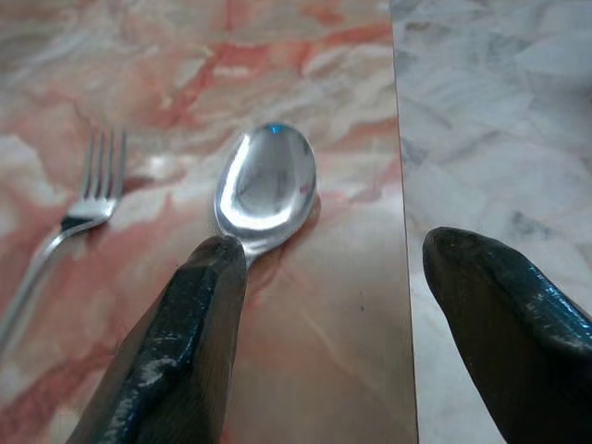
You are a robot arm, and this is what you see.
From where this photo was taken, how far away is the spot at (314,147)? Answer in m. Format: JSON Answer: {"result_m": 0.172}
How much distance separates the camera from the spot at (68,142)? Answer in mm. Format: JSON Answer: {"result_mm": 209}
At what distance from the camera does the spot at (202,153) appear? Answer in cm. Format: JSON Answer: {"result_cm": 18.3}
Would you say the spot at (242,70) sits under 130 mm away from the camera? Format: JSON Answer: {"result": false}
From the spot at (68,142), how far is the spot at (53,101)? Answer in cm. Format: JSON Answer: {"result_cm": 5.9}
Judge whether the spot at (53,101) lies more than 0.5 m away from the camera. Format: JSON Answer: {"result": false}
